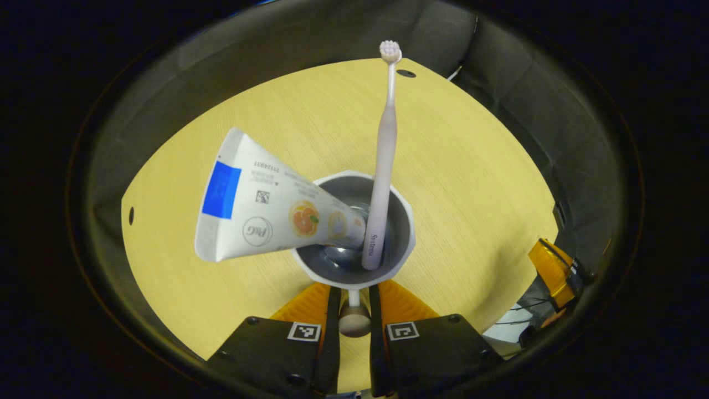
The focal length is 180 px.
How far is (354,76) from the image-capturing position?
0.918 ft

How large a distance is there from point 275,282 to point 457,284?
23.0 centimetres

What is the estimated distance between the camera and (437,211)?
21.4cm

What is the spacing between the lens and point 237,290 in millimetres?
159

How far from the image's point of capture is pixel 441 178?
22.8 centimetres

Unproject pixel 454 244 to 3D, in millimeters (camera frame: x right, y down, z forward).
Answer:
(133, 63, 203)

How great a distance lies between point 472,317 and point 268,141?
17.09 inches

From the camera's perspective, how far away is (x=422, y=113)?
26.3 centimetres

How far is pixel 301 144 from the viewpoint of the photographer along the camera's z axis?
0.747 ft

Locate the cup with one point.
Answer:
(400, 230)

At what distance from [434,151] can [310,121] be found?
7.77 inches

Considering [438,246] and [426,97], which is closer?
[438,246]

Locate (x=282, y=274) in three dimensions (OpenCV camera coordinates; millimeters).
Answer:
(-80, 92, 173)

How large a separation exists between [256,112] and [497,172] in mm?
446

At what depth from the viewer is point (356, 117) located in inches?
9.85

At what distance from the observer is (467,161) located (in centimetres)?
23.8

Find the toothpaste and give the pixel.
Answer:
[266, 210]

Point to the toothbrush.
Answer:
[381, 165]

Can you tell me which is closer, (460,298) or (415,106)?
(460,298)
